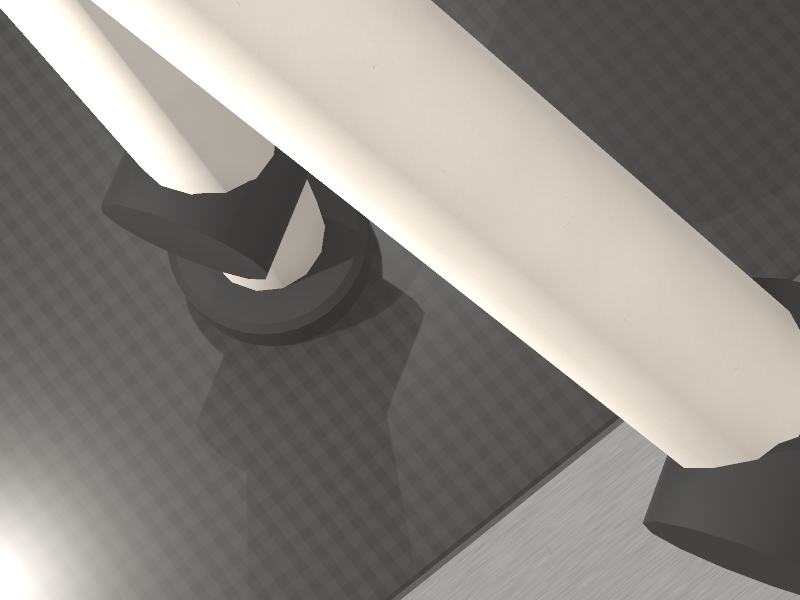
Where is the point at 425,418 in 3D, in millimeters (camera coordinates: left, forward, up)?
(-12, 880, -55)

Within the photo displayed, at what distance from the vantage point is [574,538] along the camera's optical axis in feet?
5.36

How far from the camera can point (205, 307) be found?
86.6 cm

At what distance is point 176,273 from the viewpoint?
2.860ft

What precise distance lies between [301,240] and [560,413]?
0.494 feet

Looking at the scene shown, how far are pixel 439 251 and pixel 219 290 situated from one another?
1.264 feet

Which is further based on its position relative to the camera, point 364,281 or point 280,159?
point 364,281

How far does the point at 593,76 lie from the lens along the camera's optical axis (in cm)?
91.2

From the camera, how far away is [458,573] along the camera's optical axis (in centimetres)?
163.4

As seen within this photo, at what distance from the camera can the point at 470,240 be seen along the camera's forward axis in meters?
0.49

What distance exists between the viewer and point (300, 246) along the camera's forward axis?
0.83 m

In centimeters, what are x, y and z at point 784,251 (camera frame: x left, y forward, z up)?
(-18.0, 88.5, 2.3)

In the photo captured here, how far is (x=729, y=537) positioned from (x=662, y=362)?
0.06 metres

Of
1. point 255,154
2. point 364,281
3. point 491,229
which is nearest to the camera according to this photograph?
point 491,229

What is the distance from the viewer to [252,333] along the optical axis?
0.86m

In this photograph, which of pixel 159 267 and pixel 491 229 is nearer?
pixel 491 229

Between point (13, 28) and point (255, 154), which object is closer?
point (255, 154)

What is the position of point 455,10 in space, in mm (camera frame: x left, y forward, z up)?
(-27, 925, 142)

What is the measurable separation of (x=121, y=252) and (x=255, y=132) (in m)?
0.23

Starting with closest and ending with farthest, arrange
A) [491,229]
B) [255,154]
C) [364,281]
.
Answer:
[491,229]
[255,154]
[364,281]

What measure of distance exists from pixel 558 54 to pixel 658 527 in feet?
1.33

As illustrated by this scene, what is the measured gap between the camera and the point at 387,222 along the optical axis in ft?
1.61

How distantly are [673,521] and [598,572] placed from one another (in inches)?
43.43
